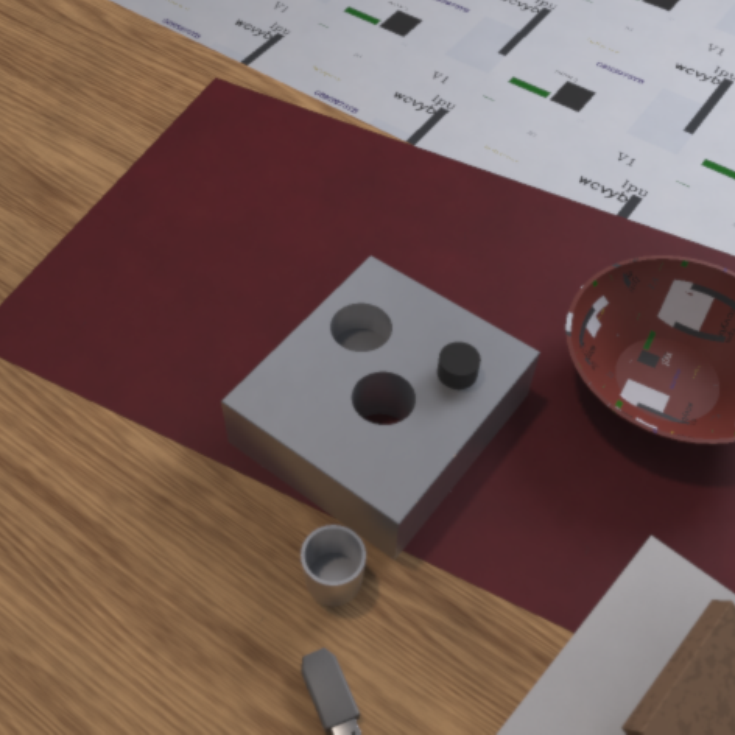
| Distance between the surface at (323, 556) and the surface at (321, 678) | 7 centimeters |
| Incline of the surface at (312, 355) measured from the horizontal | 0 degrees |
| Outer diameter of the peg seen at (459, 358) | 2 centimeters |
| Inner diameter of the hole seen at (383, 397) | 3 centimeters |
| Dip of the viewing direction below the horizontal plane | 54 degrees |
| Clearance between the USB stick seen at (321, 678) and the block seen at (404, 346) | 6 centimeters |
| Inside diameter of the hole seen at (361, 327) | 4 centimeters |
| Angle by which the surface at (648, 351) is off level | 0 degrees |
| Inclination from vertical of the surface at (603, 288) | 36 degrees |
